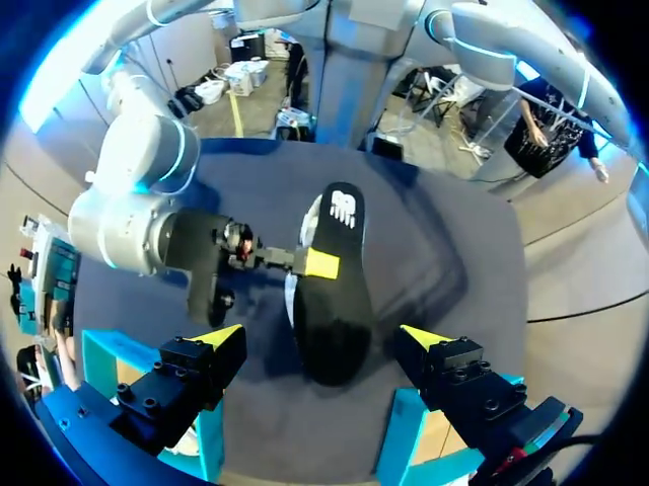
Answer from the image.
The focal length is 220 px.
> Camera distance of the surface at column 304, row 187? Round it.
54 cm.
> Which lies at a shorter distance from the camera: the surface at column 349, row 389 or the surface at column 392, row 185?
The surface at column 349, row 389.
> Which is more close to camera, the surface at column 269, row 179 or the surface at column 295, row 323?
The surface at column 295, row 323.
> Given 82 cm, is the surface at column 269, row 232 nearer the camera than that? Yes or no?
Yes.
